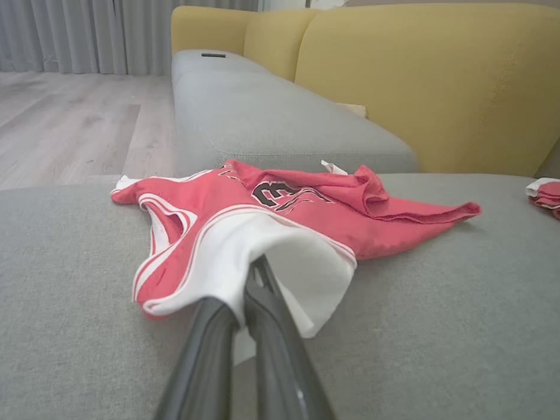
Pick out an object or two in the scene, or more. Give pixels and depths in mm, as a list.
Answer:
- yellow backrest (454, 87): 755 mm

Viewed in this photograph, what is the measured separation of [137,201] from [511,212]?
1.614 ft

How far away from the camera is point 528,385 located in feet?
0.676

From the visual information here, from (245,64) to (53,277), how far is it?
70.48 inches

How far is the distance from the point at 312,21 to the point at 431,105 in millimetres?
969

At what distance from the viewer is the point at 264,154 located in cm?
63.4

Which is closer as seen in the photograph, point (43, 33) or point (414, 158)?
point (414, 158)

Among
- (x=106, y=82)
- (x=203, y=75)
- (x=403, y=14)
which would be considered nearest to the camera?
(x=403, y=14)

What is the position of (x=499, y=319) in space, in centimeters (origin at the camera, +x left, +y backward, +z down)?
(-17.7, -25.0, 8.9)

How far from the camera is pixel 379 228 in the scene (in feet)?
1.029

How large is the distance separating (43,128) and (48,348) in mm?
1840

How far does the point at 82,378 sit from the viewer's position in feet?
0.501

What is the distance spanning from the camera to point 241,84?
1.071 meters

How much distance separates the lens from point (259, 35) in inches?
84.14

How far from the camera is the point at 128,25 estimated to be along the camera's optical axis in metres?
2.908

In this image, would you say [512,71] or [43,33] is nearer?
[512,71]

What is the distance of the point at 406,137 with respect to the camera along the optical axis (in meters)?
0.889

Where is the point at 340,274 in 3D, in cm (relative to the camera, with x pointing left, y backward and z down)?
(-3.0, -14.9, 3.2)
